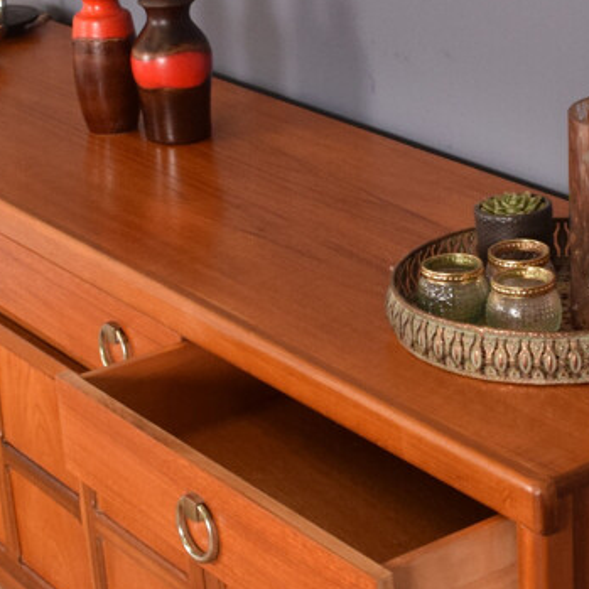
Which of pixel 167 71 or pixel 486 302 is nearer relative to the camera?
pixel 486 302

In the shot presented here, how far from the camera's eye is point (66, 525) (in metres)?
1.92

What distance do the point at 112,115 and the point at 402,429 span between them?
32.5 inches

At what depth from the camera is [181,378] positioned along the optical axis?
153 centimetres

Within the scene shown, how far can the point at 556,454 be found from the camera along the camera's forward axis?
3.85 ft

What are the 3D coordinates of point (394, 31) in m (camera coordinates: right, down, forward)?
(0.11, -0.29, 1.89)

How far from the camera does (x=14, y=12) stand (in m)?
2.47

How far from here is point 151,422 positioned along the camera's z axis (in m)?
1.40

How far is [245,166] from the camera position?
1.84 m

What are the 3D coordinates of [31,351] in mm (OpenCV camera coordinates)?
(-286, 62, 1836)

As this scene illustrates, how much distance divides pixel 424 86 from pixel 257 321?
52 cm

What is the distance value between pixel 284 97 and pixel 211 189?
38cm

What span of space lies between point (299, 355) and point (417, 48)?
599mm

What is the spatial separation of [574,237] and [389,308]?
16 cm

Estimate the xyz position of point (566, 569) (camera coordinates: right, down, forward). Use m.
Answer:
(0.19, 0.19, 1.18)

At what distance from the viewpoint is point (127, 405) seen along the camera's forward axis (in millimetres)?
1474

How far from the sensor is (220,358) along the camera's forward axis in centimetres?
154

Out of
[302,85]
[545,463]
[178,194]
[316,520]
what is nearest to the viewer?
[545,463]

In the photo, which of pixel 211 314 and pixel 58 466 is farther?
pixel 58 466

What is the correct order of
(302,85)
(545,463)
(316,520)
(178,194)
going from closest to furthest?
(545,463)
(316,520)
(178,194)
(302,85)

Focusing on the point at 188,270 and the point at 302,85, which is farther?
the point at 302,85

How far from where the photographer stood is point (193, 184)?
179cm

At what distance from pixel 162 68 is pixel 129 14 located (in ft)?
0.40
